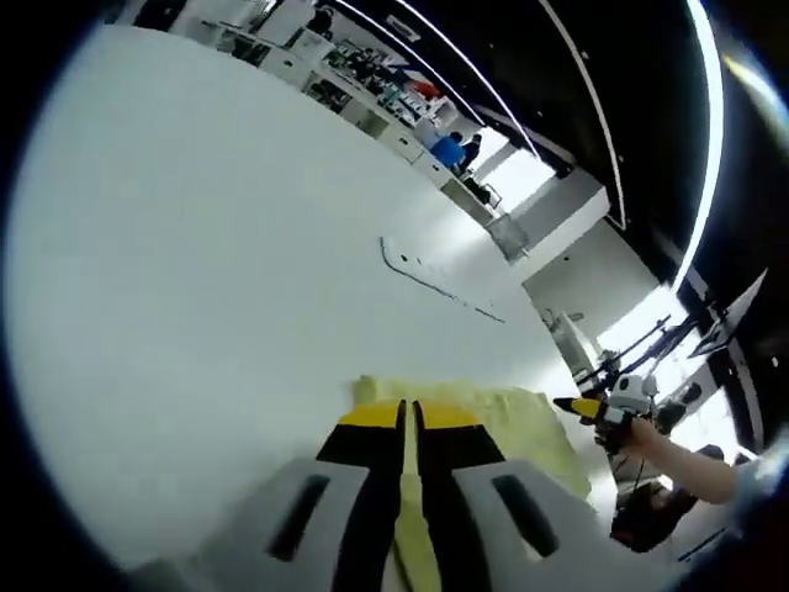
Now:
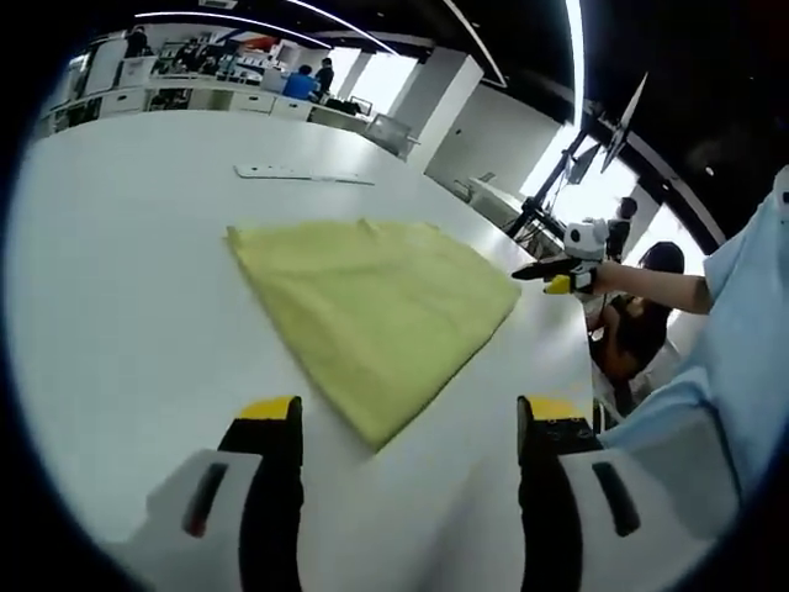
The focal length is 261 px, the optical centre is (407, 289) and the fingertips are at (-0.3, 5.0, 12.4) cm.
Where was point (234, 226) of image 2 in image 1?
[371, 375]
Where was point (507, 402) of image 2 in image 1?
out of view
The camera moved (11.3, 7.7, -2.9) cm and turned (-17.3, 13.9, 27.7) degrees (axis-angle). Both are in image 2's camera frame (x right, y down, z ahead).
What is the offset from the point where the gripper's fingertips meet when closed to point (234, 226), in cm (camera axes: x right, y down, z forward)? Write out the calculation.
In image 1: (371, 375)
Lens distortion: too large to triangulate
Estimated depth ~ 21.1 cm
Right of the camera ~ -17.1 cm
Down from the camera ~ -6.3 cm
From the fingertips = (right, down, depth) - fingertips = (-17.1, -6.3, 21.1) - (-0.3, 5.0, 12.4) = (-16.8, -11.3, 8.7) cm
Would closing now pinch that exact spot? no
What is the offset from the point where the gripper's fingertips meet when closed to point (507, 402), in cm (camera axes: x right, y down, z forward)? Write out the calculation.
In image 1: out of view, so can't triangulate
Estimated depth ~ 21.3 cm
Right of the camera ~ 9.3 cm
Down from the camera ~ 10.5 cm
From the fingertips = (right, down, depth) - fingertips = (9.3, 10.5, 21.3) - (-0.3, 5.0, 12.4) = (9.6, 5.5, 8.9) cm
Would closing now pinch that exact spot? no
